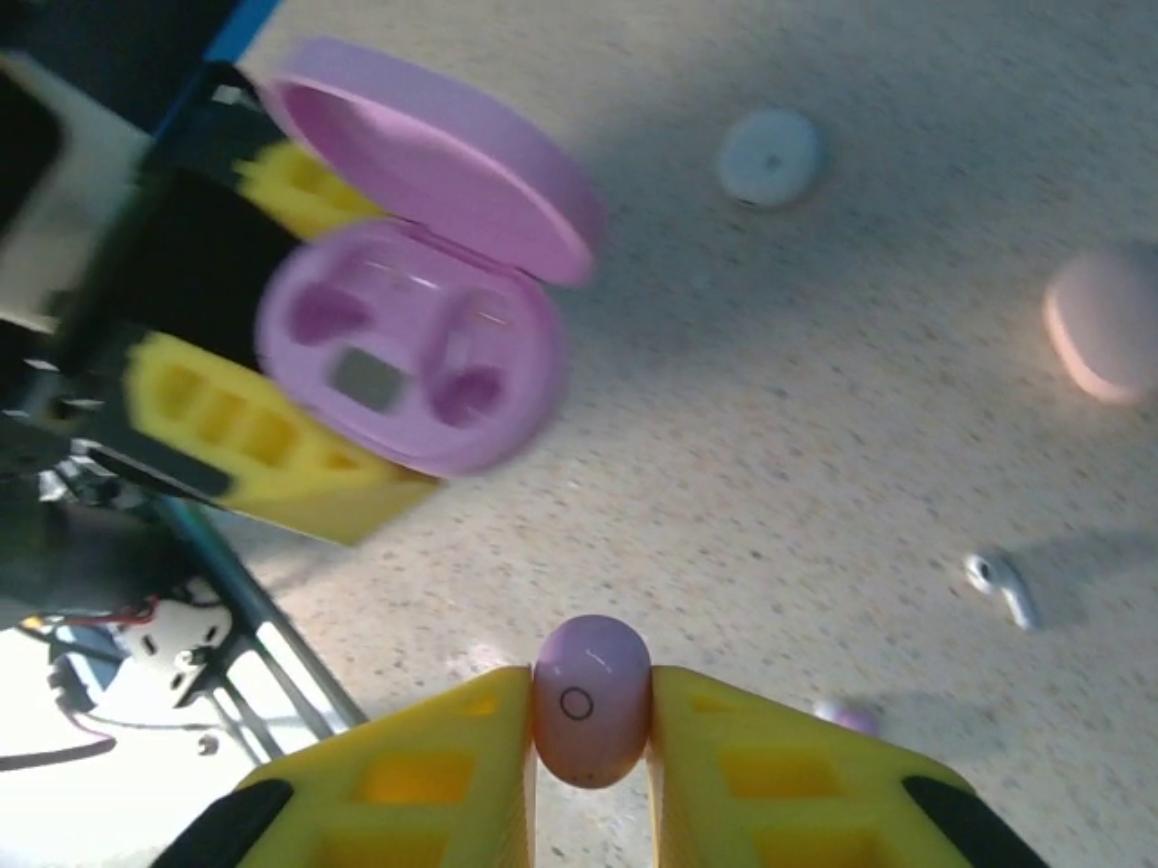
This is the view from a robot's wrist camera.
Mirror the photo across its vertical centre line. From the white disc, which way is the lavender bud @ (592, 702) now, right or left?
right
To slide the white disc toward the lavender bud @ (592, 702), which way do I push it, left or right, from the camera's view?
left
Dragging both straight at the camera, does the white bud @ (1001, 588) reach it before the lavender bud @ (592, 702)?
no
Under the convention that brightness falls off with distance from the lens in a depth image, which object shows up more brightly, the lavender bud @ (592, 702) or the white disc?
the lavender bud
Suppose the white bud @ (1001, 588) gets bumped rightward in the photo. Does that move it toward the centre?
no
